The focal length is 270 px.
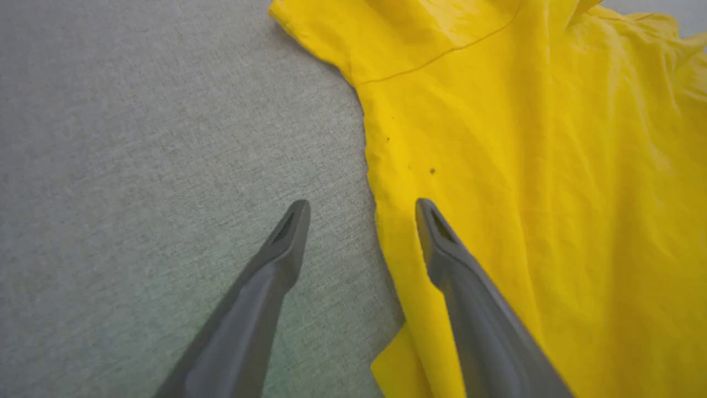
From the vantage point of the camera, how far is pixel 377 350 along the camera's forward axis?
0.103 m

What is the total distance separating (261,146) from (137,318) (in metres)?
0.081

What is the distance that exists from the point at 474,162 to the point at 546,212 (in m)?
0.042

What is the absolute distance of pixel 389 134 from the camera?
133 mm

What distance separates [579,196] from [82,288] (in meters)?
0.223

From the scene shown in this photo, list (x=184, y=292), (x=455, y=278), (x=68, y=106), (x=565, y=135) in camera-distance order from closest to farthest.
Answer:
(x=455, y=278)
(x=184, y=292)
(x=68, y=106)
(x=565, y=135)

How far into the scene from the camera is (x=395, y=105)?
0.143 meters

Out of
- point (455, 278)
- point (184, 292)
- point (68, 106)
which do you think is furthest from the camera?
point (68, 106)

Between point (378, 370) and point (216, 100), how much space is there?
0.138 metres

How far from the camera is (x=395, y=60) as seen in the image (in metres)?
0.154

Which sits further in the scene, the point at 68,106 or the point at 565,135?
the point at 565,135

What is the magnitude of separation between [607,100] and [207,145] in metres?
0.227

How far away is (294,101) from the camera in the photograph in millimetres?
136

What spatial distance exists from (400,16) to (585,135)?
0.418 feet

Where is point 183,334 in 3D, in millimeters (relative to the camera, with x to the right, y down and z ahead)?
(-60, 53, 95)

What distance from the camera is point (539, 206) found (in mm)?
129

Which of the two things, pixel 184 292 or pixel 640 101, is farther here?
pixel 640 101

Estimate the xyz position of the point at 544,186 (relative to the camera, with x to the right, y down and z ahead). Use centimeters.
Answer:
(9.8, -0.1, 13.3)

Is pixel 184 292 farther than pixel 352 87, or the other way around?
pixel 352 87

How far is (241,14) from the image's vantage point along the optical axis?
15.7 cm

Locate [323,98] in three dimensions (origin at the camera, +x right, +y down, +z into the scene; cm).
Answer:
(-1.4, -4.6, 13.9)

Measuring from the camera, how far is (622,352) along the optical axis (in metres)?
0.113

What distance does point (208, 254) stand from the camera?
4.14 inches
